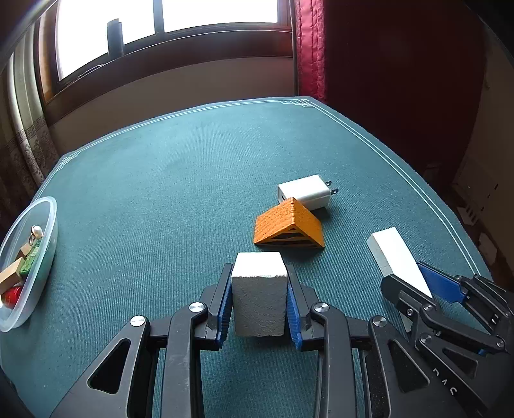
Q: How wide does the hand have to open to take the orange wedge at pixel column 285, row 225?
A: 3.9 centimeters
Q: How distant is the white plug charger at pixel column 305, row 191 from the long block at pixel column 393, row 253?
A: 9.5 centimeters
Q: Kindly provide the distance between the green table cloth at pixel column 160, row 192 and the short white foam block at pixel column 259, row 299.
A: 17.5 centimeters
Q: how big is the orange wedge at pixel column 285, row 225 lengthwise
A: 5.7 centimeters
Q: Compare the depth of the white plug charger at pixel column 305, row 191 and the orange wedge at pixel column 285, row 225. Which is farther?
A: the white plug charger
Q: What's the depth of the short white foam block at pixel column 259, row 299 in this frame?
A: 9.8 centimeters
